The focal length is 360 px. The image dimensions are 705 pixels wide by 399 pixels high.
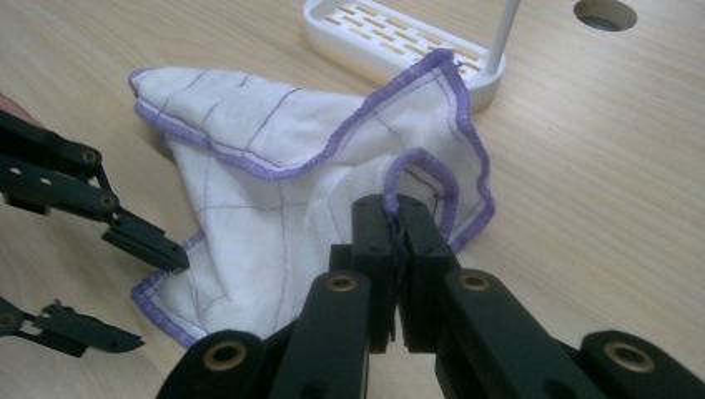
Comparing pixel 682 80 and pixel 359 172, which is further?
pixel 682 80

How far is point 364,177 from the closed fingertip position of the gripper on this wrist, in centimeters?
2.6

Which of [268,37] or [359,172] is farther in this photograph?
[268,37]

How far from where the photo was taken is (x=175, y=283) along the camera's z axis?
192mm

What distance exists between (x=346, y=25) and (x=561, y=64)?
170mm

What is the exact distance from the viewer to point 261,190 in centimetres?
20.5

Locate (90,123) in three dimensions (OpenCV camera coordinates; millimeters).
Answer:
(-195, -58, 268)

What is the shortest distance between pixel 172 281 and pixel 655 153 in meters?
0.30

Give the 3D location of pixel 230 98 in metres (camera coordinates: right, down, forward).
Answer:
(-0.072, -0.061, 0.216)

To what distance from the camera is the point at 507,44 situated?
0.29 meters

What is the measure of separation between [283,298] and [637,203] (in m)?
0.21

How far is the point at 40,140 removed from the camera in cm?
15.7

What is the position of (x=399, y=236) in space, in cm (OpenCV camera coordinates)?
(1.2, 0.9, 9.0)

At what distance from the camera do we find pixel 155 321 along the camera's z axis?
0.19 m

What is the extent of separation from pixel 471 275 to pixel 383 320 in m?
0.02

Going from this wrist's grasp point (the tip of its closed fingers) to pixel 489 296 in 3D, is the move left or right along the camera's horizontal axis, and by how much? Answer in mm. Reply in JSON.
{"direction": "right", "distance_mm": 17}

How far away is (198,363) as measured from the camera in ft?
0.18

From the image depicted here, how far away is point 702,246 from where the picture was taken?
0.20m

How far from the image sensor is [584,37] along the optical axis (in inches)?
11.36

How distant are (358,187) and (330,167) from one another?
1.70 inches

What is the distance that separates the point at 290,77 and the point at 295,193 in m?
0.13

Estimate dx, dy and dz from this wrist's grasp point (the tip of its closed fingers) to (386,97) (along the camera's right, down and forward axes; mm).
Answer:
(6, -52, 40)

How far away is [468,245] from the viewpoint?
20.3cm

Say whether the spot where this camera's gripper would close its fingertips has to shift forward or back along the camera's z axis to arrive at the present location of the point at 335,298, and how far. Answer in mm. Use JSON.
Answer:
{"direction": "back", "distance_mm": 46}

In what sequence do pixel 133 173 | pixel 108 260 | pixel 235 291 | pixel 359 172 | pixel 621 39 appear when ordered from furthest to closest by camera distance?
pixel 621 39 → pixel 133 173 → pixel 108 260 → pixel 235 291 → pixel 359 172

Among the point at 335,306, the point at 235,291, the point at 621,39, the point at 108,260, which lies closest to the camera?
the point at 335,306
